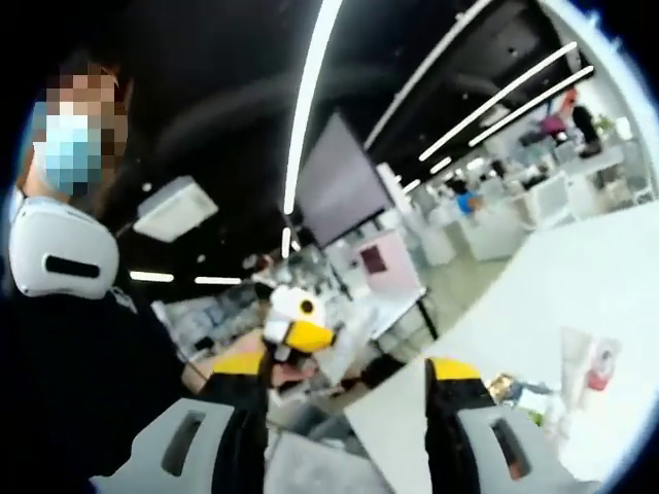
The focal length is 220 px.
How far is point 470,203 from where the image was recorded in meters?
2.58

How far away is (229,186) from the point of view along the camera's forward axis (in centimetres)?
274.2

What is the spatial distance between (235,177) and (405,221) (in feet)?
10.32

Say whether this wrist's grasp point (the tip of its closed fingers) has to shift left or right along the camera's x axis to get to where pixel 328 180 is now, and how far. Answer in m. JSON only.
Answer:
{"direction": "left", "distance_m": 0.062}

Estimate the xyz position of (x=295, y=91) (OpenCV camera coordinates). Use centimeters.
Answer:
(-51.2, -178.7, 180.0)

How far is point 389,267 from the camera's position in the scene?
2.688ft

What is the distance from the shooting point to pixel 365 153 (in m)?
0.55

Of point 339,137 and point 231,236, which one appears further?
point 231,236

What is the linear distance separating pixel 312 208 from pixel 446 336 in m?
0.78

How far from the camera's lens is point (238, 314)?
209.17 inches

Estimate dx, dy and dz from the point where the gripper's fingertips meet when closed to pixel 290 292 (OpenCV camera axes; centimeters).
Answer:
(-8.5, -0.5, 17.6)

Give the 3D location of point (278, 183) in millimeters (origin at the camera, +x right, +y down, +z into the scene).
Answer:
(-1088, -1255, 3448)

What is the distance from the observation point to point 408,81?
218.8cm

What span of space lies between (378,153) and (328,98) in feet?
7.25

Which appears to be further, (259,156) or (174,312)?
(174,312)

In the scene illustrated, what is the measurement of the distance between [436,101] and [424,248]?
2.74 metres

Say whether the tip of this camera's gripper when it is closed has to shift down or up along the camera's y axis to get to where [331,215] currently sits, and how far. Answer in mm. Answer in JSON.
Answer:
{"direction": "up", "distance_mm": 226}

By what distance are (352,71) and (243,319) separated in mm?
5874

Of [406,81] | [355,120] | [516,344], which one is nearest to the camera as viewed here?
[516,344]

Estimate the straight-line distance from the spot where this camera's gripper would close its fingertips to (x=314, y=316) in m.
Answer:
0.17

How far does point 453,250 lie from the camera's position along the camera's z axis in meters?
3.46

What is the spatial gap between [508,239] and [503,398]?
2572 millimetres

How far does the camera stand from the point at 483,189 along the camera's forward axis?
9.857 feet

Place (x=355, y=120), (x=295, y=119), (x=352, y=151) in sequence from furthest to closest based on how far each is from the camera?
(x=355, y=120)
(x=295, y=119)
(x=352, y=151)

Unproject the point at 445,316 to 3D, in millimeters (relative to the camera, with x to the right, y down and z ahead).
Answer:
(1103, 633, 2114)

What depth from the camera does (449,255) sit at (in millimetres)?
3486

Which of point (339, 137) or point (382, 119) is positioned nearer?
point (339, 137)
